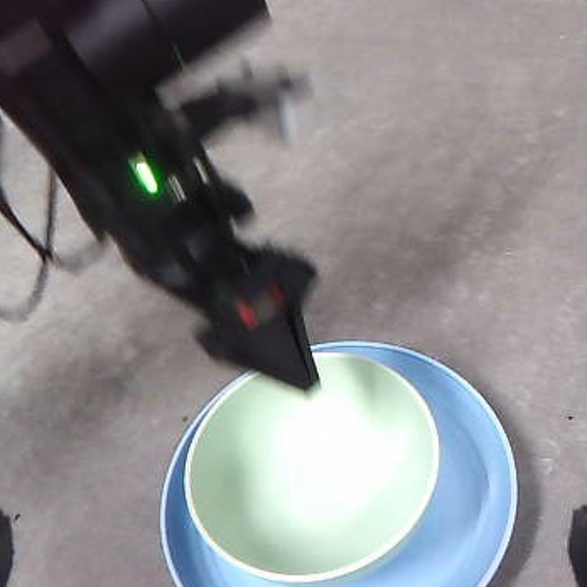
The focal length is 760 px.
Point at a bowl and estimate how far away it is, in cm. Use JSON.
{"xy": [311, 464], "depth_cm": 44.9}
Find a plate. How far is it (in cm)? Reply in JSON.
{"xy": [464, 522], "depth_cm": 42.1}
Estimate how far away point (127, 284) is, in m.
0.605
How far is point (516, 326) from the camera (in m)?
0.495
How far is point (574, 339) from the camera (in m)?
0.479
